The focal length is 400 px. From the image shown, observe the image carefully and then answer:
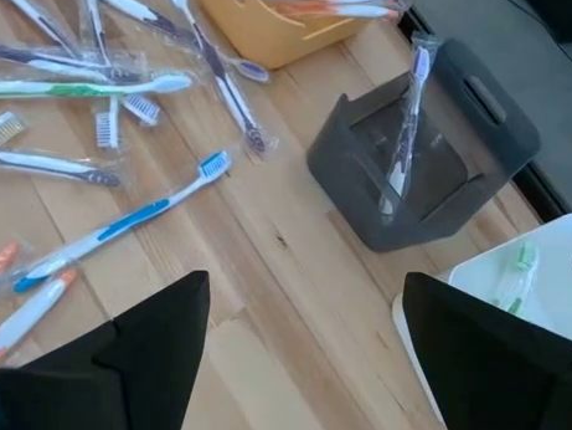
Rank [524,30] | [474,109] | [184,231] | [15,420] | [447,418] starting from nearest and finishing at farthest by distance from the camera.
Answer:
[15,420] < [447,418] < [184,231] < [474,109] < [524,30]

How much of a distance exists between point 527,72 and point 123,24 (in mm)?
2407

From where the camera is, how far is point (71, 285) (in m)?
0.272

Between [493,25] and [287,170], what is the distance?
2.404 metres

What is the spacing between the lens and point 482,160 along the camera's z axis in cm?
46.4

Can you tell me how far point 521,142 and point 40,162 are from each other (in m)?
0.435

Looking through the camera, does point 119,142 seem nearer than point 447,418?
No

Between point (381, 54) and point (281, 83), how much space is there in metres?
0.149

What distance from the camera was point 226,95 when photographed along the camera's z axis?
0.372 metres

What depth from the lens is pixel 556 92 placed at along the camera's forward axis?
222.8 cm

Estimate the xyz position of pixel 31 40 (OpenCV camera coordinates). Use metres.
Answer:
(-0.210, -0.144, 0.323)

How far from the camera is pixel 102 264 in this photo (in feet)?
0.933

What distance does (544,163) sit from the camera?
1968 mm

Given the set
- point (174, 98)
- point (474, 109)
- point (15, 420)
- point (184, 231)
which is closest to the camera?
point (15, 420)

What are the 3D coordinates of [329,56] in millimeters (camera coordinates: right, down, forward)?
(47, -173, 445)

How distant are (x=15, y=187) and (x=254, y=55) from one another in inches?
9.20

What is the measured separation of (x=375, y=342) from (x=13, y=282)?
0.278 m

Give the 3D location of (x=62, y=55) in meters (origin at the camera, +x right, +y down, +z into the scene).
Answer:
(-0.184, -0.131, 0.323)

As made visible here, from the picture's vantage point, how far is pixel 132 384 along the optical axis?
6.1 cm

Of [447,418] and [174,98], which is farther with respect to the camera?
[174,98]

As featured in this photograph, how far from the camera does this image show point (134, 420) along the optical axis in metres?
0.062

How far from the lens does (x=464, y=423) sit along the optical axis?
80 millimetres

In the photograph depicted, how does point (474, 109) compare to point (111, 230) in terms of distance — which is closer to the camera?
point (111, 230)
